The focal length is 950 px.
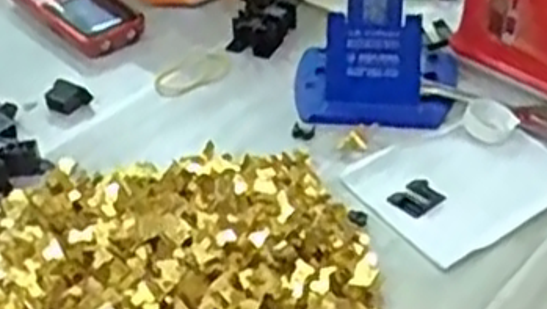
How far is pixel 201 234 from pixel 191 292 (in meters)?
0.041

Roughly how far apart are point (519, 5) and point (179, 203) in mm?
253

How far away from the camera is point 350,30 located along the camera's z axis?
1.931 feet

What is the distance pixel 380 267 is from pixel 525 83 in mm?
184

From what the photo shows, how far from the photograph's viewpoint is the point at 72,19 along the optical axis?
690 millimetres

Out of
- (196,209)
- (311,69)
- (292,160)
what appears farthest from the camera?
(311,69)

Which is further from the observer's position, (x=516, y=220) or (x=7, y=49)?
(x=7, y=49)

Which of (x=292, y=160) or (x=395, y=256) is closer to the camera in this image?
(x=395, y=256)

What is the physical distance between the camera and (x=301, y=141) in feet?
1.878

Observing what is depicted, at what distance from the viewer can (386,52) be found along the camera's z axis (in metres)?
0.587

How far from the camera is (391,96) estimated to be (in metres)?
0.588

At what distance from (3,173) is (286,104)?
179 millimetres

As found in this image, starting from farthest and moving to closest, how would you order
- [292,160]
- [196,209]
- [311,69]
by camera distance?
[311,69], [292,160], [196,209]

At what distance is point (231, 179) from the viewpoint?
1.663ft

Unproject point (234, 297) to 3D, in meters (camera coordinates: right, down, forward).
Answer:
(-0.017, 0.063, 0.421)

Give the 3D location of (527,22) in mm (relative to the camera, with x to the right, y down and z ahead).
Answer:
(159, -82, 589)

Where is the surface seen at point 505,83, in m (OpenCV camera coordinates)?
(0.148, -0.045, 0.602)

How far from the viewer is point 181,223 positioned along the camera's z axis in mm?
452

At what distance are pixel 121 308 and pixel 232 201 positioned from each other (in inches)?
3.73

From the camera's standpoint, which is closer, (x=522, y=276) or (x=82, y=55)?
(x=522, y=276)

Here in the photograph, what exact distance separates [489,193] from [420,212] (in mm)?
41

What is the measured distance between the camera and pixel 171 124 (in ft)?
1.956

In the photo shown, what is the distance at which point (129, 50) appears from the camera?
2.171 feet
